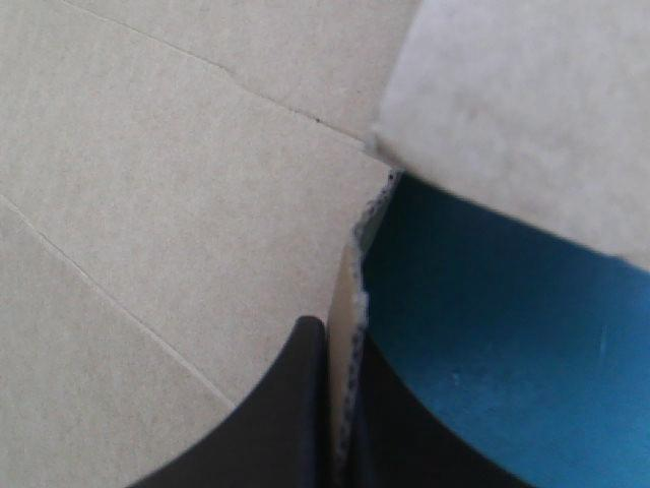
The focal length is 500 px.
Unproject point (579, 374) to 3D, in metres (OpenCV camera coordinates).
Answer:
(0.080, 0.048, 0.158)

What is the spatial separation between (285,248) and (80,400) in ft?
0.477

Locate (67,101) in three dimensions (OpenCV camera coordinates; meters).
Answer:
(-0.126, -0.059, 0.249)

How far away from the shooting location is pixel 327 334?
0.108 metres

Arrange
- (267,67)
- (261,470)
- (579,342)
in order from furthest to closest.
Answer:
(267,67) → (579,342) → (261,470)

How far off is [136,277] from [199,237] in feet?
0.139

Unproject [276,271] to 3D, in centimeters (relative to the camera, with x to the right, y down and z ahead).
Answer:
(-1.9, 2.1, 20.4)

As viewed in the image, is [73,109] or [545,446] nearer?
[545,446]

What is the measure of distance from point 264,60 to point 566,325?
144 millimetres

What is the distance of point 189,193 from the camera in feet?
0.727

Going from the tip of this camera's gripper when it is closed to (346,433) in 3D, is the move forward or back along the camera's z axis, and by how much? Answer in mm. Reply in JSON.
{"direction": "back", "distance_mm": 45}

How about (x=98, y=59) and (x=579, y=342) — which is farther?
(x=98, y=59)

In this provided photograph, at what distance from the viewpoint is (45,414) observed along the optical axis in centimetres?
27.0

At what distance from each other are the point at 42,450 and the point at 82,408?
0.045 meters

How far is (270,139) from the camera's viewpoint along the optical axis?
0.202 metres

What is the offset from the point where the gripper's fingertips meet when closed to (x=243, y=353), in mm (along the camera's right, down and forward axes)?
(-36, 24, 91)

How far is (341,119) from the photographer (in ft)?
0.614

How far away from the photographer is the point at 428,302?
0.579 feet

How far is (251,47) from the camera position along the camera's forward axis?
0.661 ft

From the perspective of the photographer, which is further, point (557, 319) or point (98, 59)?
point (98, 59)

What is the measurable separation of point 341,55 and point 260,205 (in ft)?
0.220

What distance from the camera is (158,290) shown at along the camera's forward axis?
9.16 inches

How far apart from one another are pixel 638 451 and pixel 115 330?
0.217m

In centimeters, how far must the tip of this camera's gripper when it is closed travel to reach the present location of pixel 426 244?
6.8

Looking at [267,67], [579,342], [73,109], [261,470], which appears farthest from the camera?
[73,109]

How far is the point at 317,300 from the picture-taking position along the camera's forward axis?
19.6cm

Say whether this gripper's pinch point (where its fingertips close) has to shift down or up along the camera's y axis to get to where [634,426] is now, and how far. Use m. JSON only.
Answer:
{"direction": "down", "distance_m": 0.030}
